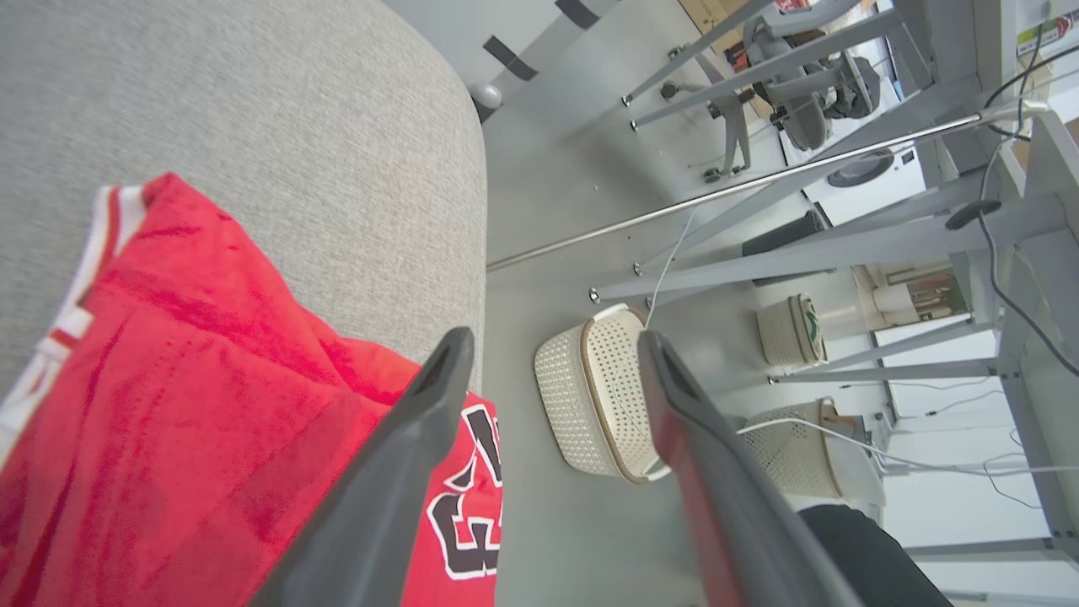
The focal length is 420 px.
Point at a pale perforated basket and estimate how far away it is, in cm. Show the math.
Pixel: (591, 405)
Opposite edges: (584, 322), (610, 475)
Size in pixels = sqrt((610 - 584)^2 + (475 - 322)^2) = 155 px
Actual size: about 29.2 cm
Depth = focal length * actual size / size in pixels = 420 * 29.2 / 155 = 79.1 cm
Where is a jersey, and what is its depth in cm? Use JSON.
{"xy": [185, 379], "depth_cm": 12.5}
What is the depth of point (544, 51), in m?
0.473
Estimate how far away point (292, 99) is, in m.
0.208
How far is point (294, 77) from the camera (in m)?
0.212
